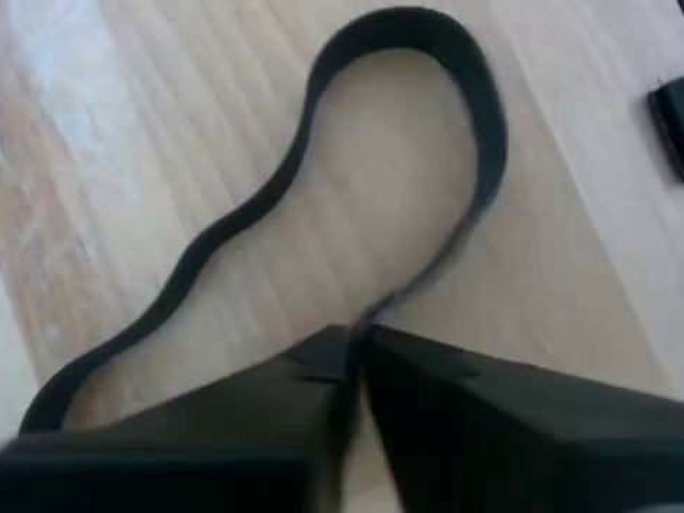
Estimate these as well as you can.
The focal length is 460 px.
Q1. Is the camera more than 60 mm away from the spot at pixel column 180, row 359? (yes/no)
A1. Yes.

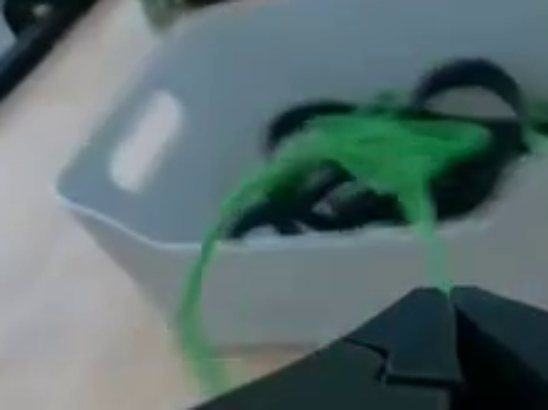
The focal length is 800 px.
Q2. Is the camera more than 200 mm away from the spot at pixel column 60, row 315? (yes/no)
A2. Yes.

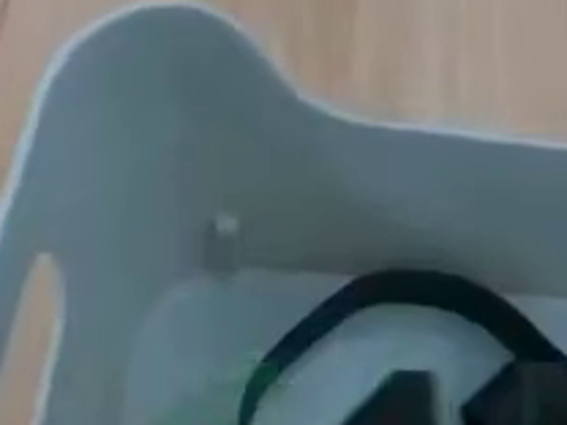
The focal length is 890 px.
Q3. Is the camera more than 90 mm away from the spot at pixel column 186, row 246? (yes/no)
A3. Yes.

